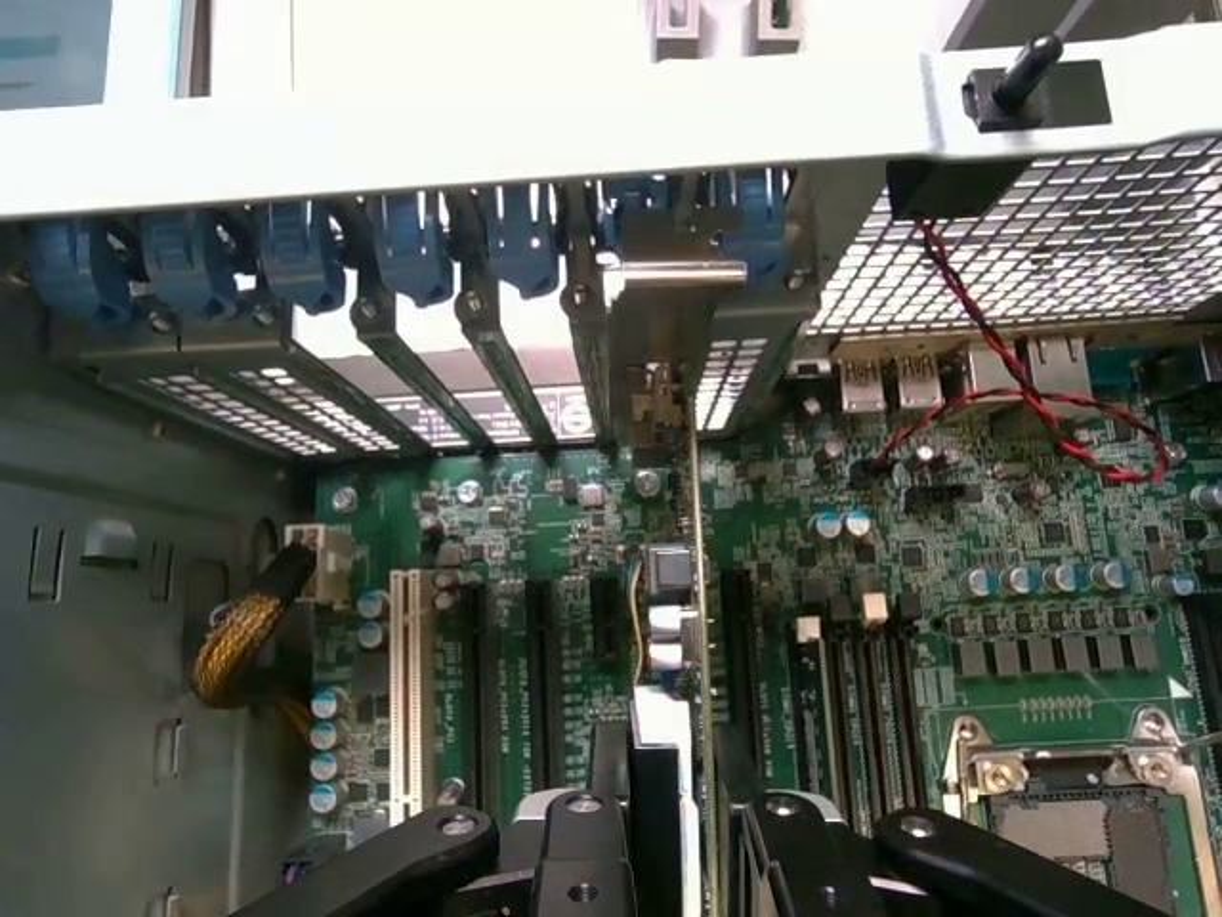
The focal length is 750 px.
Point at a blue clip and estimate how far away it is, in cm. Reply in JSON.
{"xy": [298, 253], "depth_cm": 13.2}
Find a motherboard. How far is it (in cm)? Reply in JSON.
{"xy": [974, 631], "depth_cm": 23.3}
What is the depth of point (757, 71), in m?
0.104
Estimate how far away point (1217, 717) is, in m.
0.223
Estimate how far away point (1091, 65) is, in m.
0.104
